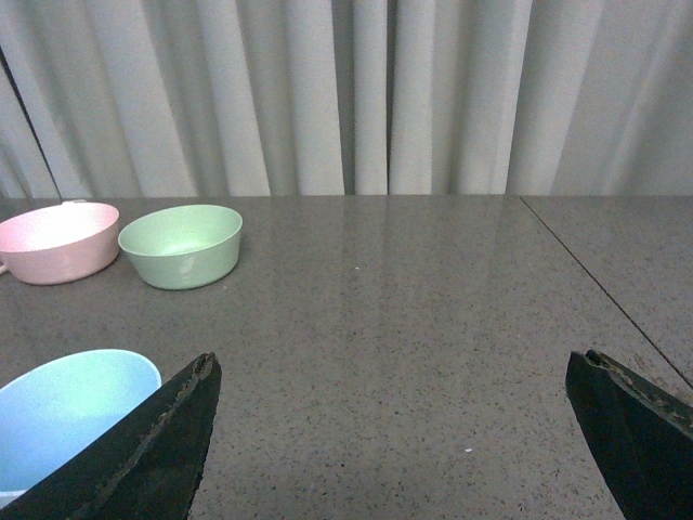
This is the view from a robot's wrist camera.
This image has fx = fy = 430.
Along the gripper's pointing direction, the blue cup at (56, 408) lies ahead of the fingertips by 7.2cm.
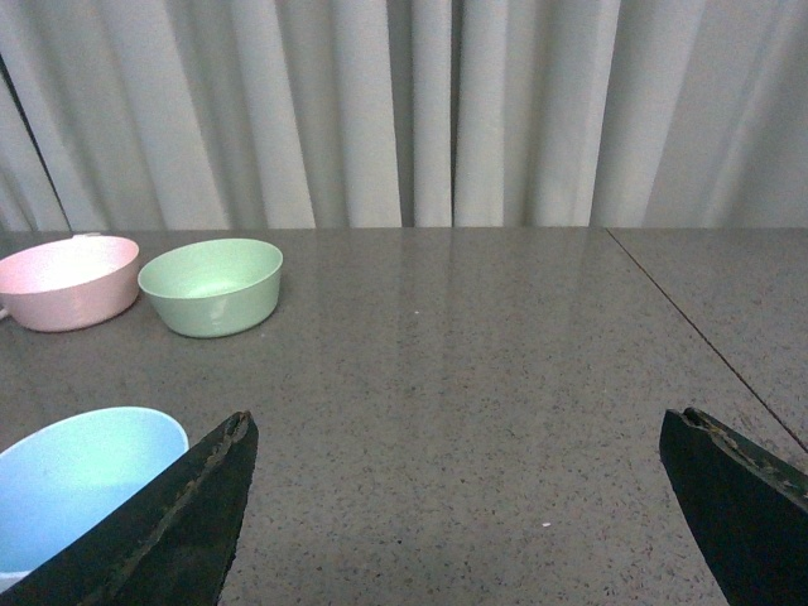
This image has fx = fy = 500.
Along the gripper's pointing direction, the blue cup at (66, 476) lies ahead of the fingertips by 7.3cm.
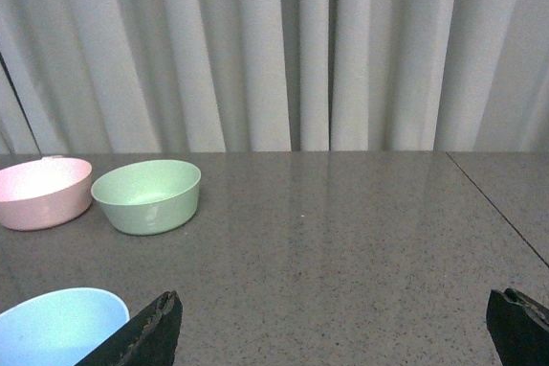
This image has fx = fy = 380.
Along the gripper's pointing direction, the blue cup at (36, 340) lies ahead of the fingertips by 7.3cm.
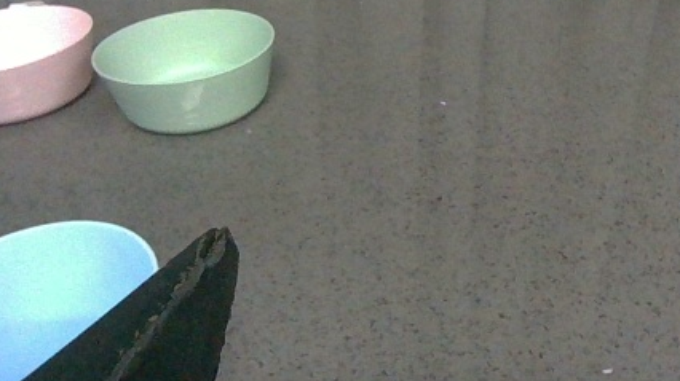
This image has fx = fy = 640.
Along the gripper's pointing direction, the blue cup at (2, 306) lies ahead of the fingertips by 7.4cm.
